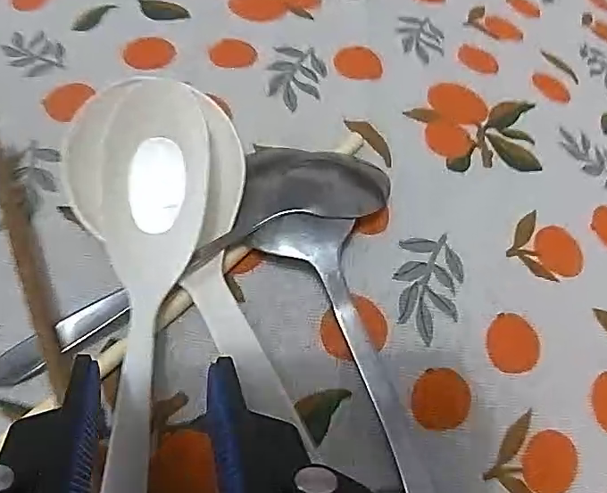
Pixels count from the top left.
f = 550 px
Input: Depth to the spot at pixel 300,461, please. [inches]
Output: 3.6
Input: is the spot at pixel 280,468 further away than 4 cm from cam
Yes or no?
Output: yes
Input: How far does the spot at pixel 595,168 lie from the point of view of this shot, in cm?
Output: 21.7
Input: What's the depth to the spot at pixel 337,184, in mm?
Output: 177
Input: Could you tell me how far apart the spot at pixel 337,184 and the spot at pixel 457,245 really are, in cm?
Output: 4.7
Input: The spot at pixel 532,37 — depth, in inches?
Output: 10.2
